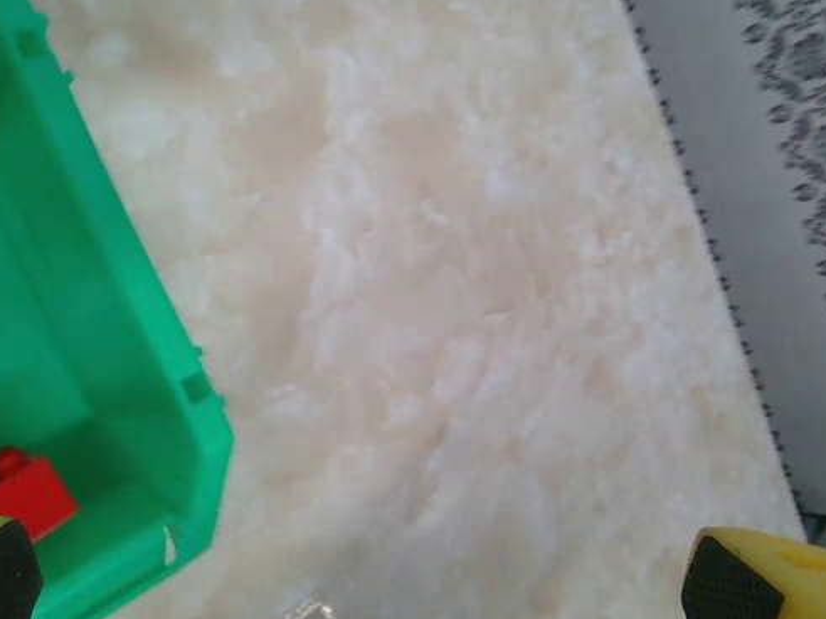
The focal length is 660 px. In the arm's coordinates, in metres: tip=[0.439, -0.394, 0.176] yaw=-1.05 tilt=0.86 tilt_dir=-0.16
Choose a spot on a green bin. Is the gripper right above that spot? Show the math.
Green bin: pixel (145, 394)
Going straight down, the gripper lands at: (79, 485)
Error right in the picture ≈ 0.002 m
Error up in the picture ≈ 0.027 m
Picture right, in the arm's axes = (cos(yaw), sin(yaw)) = (cos(-1.05), sin(-1.05)) = (0.498, -0.867)
Picture up, in the arm's axes = (-sin(yaw), cos(yaw)) = (0.867, 0.498)
Move = error right * picture right + error up * picture up = 0.002 * (0.498, -0.867) + 0.027 * (0.867, 0.498) = (0.024, 0.012) m
Target = tip + move = (0.439, -0.394) + (0.024, 0.012) = (0.463, -0.382) m
Length of the move = sqrt(0.024^2 + 0.012^2) = 0.027 m
Lined up (within 0.02 m)? 0.027 >= 0.02, so no
